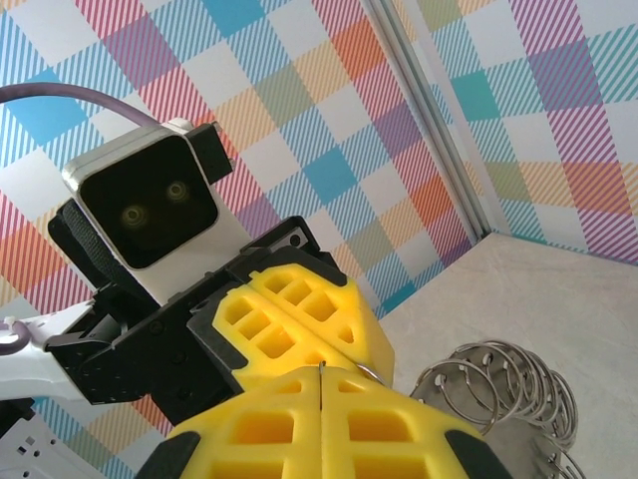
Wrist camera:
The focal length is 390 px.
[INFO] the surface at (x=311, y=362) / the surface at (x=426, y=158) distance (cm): 80
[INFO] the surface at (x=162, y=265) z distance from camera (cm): 15
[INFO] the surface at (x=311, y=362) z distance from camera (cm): 11
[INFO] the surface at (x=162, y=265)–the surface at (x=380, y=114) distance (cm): 72
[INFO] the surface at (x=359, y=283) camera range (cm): 85
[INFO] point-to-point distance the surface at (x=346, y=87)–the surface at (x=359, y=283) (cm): 40
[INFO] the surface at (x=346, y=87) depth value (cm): 76
